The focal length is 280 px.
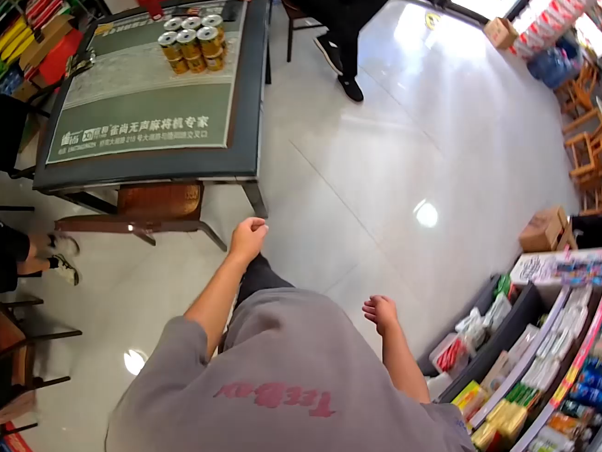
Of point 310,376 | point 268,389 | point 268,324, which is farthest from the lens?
point 268,324

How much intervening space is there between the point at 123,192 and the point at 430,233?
164.5 centimetres

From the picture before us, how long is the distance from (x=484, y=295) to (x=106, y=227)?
192.6cm

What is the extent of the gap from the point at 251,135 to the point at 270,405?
0.757 m

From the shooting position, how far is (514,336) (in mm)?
1131

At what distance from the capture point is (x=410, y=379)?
1.553ft

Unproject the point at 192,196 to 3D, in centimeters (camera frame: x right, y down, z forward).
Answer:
(-42.1, -11.7, 104.4)

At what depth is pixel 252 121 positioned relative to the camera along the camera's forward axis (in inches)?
32.63

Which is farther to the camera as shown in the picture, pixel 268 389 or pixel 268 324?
pixel 268 324

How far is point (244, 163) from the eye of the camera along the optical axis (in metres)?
0.808

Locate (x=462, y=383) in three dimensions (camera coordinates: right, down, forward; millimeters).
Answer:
(829, 775, 1094)

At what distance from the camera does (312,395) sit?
0.227 metres

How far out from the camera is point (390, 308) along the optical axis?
68.8cm

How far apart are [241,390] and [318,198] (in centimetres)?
137.9

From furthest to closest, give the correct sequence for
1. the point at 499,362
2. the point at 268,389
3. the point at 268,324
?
1. the point at 499,362
2. the point at 268,324
3. the point at 268,389

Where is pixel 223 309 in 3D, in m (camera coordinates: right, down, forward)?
(-0.141, 0.153, 0.490)

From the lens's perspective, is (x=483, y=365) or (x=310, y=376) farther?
(x=483, y=365)

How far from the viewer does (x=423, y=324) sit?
4.814 feet

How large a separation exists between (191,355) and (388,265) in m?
1.380

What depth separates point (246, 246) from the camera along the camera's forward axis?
58.9 centimetres

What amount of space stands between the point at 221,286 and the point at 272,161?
1.171 meters

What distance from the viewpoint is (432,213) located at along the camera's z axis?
5.314ft
